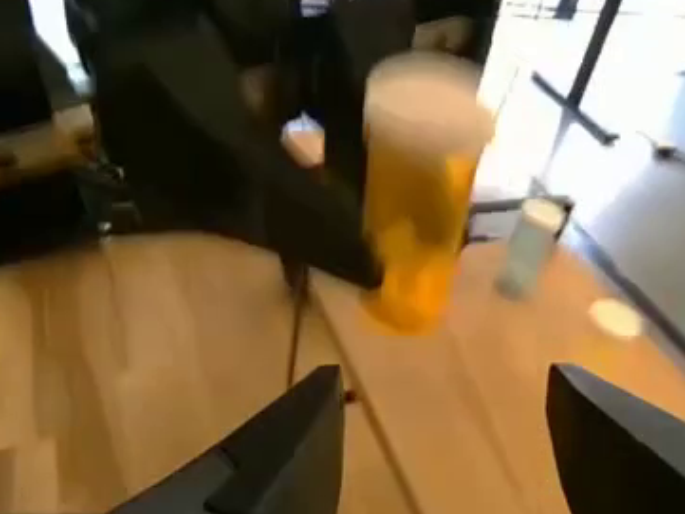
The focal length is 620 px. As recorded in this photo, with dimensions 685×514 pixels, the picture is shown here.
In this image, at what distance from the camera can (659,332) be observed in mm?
1944

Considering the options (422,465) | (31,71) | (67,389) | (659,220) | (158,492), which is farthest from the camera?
(659,220)

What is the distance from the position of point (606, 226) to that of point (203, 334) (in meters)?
2.247

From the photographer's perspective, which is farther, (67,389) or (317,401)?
(67,389)

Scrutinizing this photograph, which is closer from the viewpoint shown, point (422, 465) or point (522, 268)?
point (422, 465)

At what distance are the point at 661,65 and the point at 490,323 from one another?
440.9 cm

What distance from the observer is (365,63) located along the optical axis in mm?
186

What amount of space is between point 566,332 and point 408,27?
9.61 inches

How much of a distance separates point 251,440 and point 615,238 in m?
2.551

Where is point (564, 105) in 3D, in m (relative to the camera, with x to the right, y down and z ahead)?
(1.225, -0.834, 3.319)

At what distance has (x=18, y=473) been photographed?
1.373ft

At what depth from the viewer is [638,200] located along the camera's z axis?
2.648 metres

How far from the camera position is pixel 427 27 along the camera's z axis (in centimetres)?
20.8

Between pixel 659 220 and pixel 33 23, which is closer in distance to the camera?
pixel 33 23

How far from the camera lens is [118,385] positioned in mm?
483

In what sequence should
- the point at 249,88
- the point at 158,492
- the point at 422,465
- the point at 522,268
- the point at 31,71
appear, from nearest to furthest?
the point at 158,492, the point at 31,71, the point at 249,88, the point at 422,465, the point at 522,268

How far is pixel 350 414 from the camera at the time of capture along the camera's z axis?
0.490 m

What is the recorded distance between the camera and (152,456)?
440 millimetres

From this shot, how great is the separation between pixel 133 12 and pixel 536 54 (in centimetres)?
404.0

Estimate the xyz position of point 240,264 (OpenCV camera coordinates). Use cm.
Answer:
(-9.8, 0.8, 61.4)

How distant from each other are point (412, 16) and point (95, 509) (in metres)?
0.365

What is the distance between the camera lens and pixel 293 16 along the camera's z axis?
187 mm

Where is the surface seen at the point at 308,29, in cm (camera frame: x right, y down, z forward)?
(-1.0, -6.7, 18.6)
